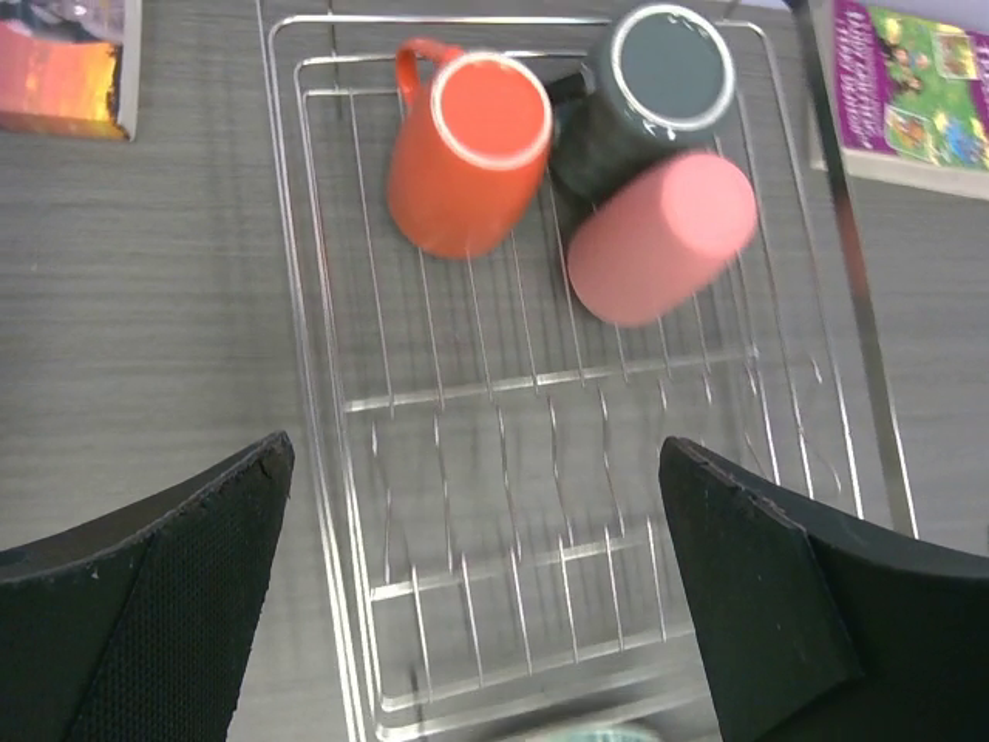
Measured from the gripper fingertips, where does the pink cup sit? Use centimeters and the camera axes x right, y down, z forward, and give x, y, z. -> (8.4, -8.4, 14.8)
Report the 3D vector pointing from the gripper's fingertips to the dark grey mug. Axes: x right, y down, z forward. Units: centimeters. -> (8.4, -16.5, 16.5)
